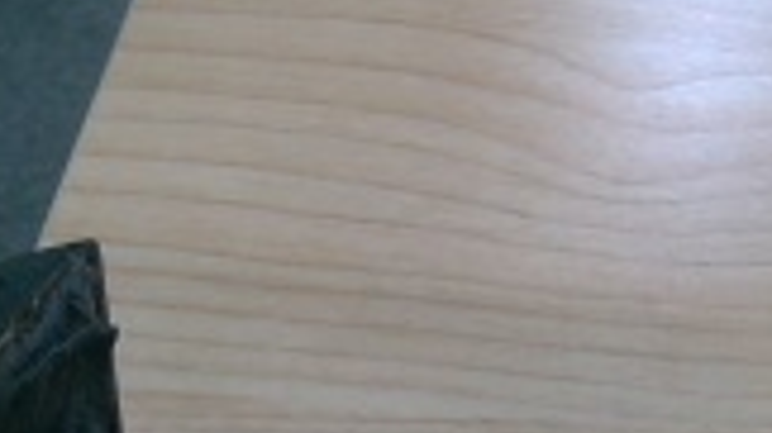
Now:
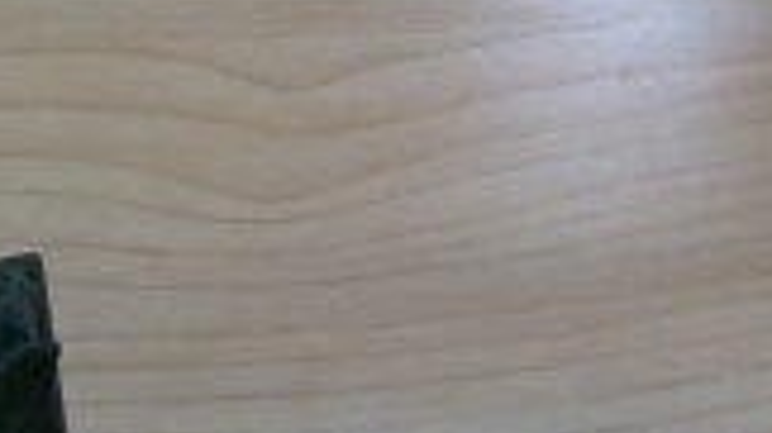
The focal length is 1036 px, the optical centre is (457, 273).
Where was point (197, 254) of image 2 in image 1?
[564, 223]
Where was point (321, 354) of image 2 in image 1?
[686, 327]
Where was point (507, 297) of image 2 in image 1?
out of view
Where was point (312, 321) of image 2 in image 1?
[673, 296]
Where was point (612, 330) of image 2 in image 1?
out of view
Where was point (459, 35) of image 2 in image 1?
out of view
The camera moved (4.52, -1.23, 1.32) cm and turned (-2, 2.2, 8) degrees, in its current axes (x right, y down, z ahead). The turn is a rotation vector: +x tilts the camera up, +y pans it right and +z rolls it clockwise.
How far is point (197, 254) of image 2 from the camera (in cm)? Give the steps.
In image 1: (564, 223)
Lens distortion: small
Corrected for the turn = (564, 223) rotated by (2, -2.2, -8) degrees = (514, 175)
Disparity in x = 514 − 197 = 317 px
Pixels from centre = 514 − 457 = 57 px
Depth = (focal length × move right − pixels from centre × move ahead) / disparity = (1036 × 4.52 − 57 × 1.32) / 317 = (4682.72 − 75.24) / 317 = 4607.48 / 317 = 14.5 cm
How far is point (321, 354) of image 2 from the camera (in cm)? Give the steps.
In image 1: (686, 327)
Lens distortion: small
Corrected for the turn = (686, 327) rotated by (2, -2.2, -8) degrees = (647, 261)
Disparity in x = 647 − 321 = 326 px
Pixels from centre = 647 − 457 = 190 px
Depth = (focal length × move right − pixels from centre × move ahead) / disparity = (1036 × 4.52 − 190 × 1.32) / 326 = (4682.72 − 250.8) / 326 = 4431.92 / 326 = 13.6 cm
